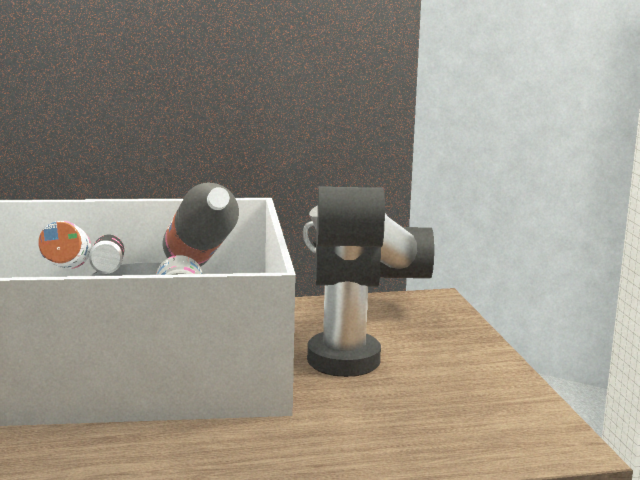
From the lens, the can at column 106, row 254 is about 5.8 ft away.
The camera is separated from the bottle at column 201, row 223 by 5.4 ft.
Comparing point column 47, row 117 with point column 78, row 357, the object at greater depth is point column 47, row 117.
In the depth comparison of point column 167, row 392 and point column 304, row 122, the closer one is point column 167, row 392.
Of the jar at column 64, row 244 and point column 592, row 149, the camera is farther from point column 592, row 149.
